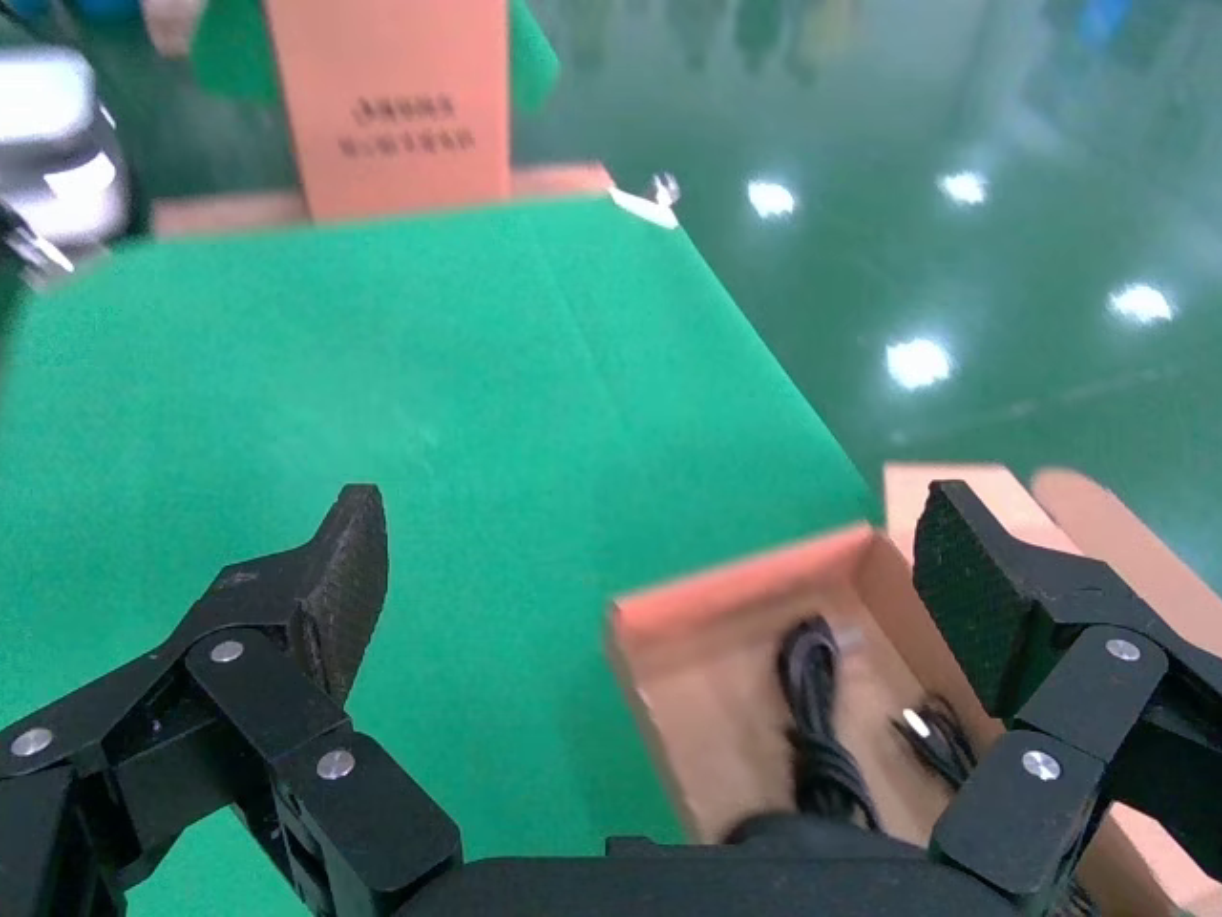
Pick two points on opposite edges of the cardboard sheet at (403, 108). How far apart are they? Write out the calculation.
Real size ≈ 34.5 cm
Edges: (287, 111), (509, 106)
Size in pixels = √((509 − 287)² + (111 − 106)²) = 222 px
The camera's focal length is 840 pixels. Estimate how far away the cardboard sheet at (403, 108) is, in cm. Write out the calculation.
Depth = focal length × real size / size in pixels = 840 × 34.5 / 222 = 130.5 cm
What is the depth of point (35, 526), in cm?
49.1
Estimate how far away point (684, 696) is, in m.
0.48
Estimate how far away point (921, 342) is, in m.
1.47
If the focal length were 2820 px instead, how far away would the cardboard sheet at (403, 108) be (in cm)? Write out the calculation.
Depth = focal length × real size / size in pixels = 2820 × 34.5 / 222 = 438.2 cm
